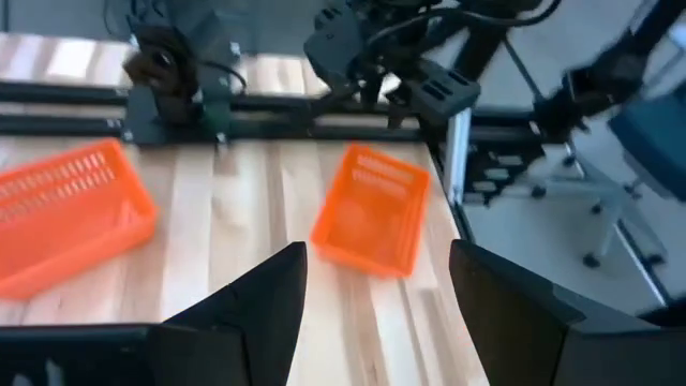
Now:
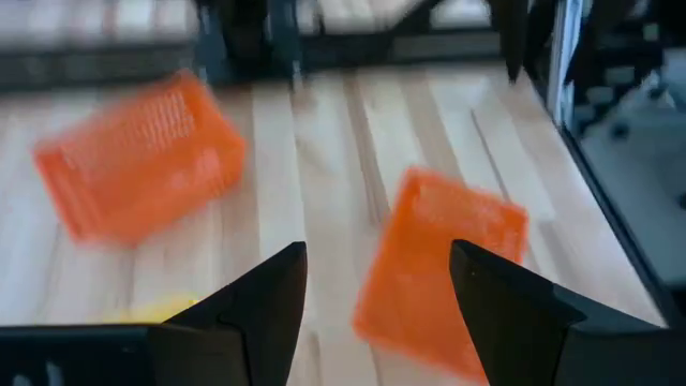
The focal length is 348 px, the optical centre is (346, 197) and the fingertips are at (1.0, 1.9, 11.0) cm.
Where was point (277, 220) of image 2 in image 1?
[181, 279]
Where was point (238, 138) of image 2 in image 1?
[156, 198]
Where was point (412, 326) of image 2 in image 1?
out of view
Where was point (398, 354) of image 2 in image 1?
out of view
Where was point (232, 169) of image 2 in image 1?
[143, 228]
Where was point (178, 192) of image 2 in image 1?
[83, 247]
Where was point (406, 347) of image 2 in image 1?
out of view
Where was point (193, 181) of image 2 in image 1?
[101, 237]
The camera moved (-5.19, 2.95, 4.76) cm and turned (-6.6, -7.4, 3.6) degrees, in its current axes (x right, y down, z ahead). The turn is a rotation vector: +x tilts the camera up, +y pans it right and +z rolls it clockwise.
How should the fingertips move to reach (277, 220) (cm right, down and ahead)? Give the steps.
Match in image 1: (181, 279)
Lens distortion: small
Corrected for the turn = (181, 279) rotated by (6.6, 7.4, -3.6) degrees = (240, 243)
Shift in x = 240 - 277 = -37 px
Pixels from centre = 240 - 346 = -106 px
Depth = (focal length * move right - pixels from centre * move ahead) / shift = (348 * (-5.19) - (-106) * 4.76) / (-37) = (-1806.12 - (-504.56)) / (-37) = -1301.56 / (-37) = 35.2 cm
Right of the camera = (x - centre x) * depth / focal length = (277 - 346) * 35.2 / 348 = -7.0 cm
Down from the camera = (y - centre y) * depth / focal length = (220 - 197) * 35.2 / 348 = 2.3 cm
From the fingertips = (right, down, depth) - fingertips = (-7.0, 2.3, 35.2) - (1.0, 1.9, 11.0) = (-8.0, 0.4, 24.2) cm
If I closed now, would that point be between the fingertips? no
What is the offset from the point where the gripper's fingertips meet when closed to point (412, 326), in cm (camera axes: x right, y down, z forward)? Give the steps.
Match in image 1: out of view, so can't triangulate
Depth: about 30.6 cm
Right of the camera = (x - centre x) * depth / focal length = (412 - 346) * 30.6 / 348 = 5.8 cm
Down from the camera = (y - centre y) * depth / focal length = (326 - 197) * 30.6 / 348 = 11.3 cm
From the fingertips = (right, down, depth) - fingertips = (5.8, 11.3, 30.6) - (1.0, 1.9, 11.0) = (4.8, 9.4, 19.6) cm
If I closed now, would that point be between the fingertips? no
